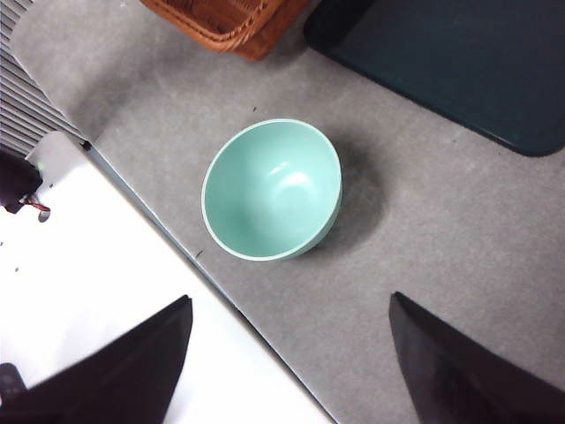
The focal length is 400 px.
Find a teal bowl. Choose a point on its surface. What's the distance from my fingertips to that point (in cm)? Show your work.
Where the fingertips would meet: at (292, 306), depth ≈ 12.3 cm
Teal bowl: at (271, 190), depth ≈ 37.2 cm
Ahead = object depth − fingertip depth = 37.2 − 12.3 = 24.9 cm
Right of the fingertips ≈ -1.8 cm
Down from the fingertips ≈ -4.9 cm
Total distance = √(ahead² + right² + down²) = √(24.9² + (-1.8)² + (-4.9)²) = 25.4 cm
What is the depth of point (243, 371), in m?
0.334
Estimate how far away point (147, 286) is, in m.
0.396
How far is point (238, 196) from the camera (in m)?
0.362
